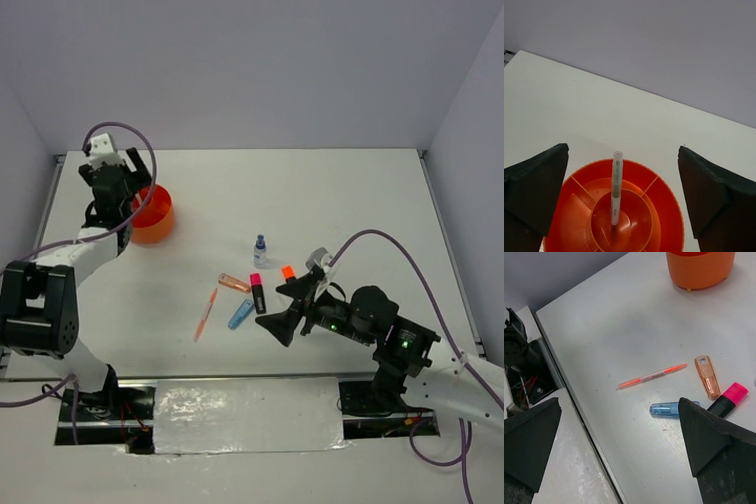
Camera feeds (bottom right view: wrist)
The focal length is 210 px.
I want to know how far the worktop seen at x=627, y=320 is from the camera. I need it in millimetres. Roughly 505 millimetres.
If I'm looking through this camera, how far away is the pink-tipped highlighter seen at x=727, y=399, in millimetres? Roughly 323 millimetres.
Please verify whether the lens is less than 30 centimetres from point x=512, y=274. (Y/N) N.
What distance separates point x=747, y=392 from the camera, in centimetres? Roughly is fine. Roughly 32 centimetres.
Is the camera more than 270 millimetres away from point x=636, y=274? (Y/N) Y.
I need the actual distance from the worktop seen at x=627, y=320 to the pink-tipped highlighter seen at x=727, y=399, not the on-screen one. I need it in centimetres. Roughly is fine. Roughly 30 centimetres.
